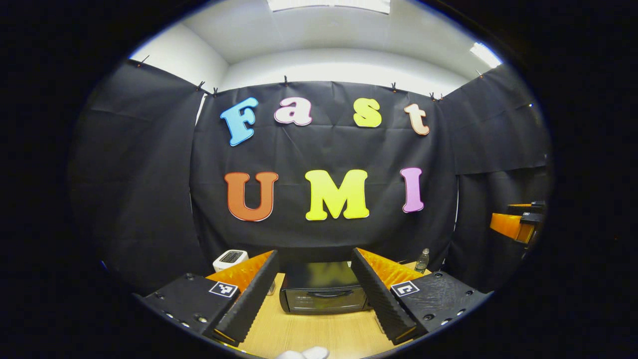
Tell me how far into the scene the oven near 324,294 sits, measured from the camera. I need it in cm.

33.1

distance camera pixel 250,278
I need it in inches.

3.3

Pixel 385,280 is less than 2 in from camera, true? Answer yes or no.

No

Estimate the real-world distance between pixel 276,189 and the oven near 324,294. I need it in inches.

22.5

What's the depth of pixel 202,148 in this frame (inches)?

29.0

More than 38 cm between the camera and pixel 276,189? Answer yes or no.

Yes

